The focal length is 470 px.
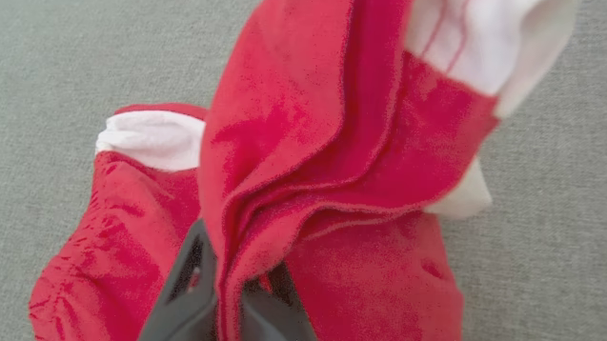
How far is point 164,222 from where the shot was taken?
17.2cm

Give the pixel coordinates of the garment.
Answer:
(333, 109)

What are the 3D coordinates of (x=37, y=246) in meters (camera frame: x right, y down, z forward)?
(-0.144, 0.042, 0.234)

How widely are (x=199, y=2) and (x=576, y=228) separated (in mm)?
236

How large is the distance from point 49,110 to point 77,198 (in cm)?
7.8

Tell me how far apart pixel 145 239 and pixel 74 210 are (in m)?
0.09

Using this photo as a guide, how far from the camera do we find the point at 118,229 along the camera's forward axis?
173 mm

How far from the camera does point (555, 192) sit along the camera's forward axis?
18.9 cm

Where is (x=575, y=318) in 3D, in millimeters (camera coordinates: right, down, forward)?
(91, 50, 170)

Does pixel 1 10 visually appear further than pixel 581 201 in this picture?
Yes

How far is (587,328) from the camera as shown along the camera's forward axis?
0.551 feet

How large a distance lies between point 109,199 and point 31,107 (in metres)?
0.15

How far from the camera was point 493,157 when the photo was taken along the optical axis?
19.9 cm

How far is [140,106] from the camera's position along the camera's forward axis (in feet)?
0.82

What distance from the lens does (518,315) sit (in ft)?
0.57

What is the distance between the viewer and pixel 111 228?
0.17m
